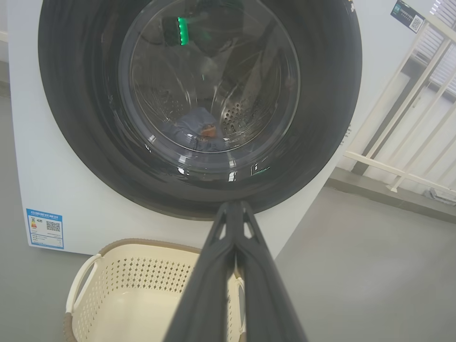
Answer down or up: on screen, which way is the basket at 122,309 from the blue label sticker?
down

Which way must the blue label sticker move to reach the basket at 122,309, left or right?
right

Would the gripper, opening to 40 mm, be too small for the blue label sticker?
Yes.

